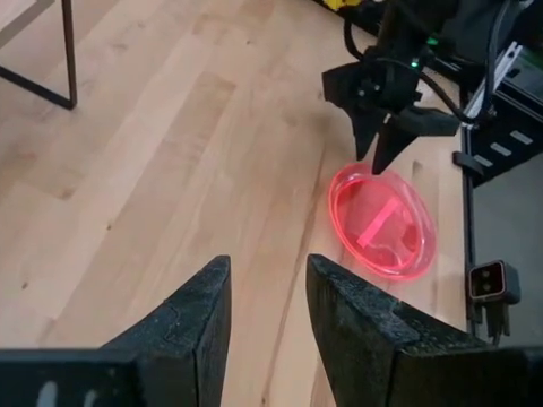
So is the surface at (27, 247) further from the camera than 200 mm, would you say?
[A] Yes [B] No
[A]
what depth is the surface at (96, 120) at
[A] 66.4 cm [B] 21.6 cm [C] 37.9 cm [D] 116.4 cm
[C]
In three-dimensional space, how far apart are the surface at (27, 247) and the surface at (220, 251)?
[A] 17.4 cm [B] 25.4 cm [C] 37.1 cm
[A]
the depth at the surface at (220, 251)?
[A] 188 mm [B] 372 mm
[B]
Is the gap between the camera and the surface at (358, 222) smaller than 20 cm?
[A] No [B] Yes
[A]
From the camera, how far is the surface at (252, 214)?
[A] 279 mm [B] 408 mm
[B]
